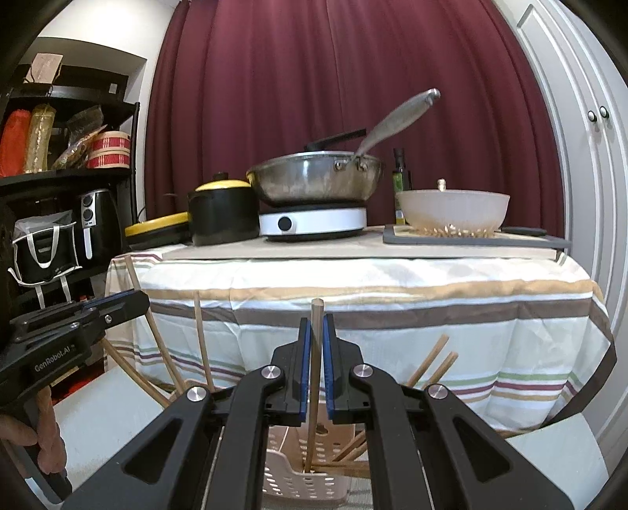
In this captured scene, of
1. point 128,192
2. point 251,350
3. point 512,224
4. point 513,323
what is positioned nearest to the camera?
point 513,323

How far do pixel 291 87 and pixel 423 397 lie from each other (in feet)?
3.30

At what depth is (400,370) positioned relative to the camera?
312 mm

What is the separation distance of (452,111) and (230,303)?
893 millimetres

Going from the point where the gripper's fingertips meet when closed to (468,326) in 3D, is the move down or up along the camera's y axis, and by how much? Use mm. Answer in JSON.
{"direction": "down", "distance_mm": 46}

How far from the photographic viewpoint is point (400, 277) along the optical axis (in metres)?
0.32

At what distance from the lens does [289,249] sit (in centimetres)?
42.2

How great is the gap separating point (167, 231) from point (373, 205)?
0.67 metres

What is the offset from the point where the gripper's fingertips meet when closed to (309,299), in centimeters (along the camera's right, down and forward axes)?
(-1.0, 1.1, 20.7)

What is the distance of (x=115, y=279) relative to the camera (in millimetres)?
578

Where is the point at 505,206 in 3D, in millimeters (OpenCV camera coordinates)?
(337, -103, 319)

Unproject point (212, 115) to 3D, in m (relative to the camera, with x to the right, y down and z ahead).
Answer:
(-0.451, -0.654, 0.827)

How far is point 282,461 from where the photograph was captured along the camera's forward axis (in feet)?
0.46

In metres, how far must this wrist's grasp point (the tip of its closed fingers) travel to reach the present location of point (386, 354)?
0.23

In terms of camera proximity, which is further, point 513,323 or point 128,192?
point 128,192

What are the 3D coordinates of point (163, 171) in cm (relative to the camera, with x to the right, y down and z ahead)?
(-72.0, -44.2, 90.7)

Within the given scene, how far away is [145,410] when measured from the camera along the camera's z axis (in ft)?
0.97

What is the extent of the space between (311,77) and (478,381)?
1.06 meters

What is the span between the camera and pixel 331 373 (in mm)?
82

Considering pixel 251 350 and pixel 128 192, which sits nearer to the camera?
pixel 251 350

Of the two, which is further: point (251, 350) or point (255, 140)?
point (255, 140)

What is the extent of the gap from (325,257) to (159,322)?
16.41 inches

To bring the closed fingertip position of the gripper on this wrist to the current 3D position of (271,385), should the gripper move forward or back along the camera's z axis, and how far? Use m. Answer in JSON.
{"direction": "back", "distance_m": 0.056}

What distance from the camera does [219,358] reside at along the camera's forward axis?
42.1cm

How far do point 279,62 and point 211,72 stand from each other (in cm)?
36.1

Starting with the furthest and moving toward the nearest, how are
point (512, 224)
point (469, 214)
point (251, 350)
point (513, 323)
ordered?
point (512, 224)
point (251, 350)
point (469, 214)
point (513, 323)

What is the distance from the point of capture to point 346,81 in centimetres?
67.5
